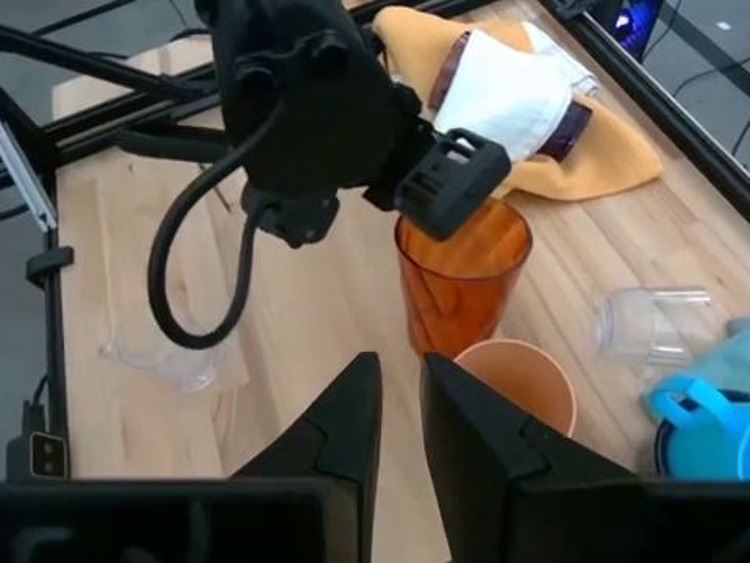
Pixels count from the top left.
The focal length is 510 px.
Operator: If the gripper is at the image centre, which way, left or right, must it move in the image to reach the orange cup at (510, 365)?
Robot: Right
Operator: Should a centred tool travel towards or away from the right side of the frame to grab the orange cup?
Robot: Towards
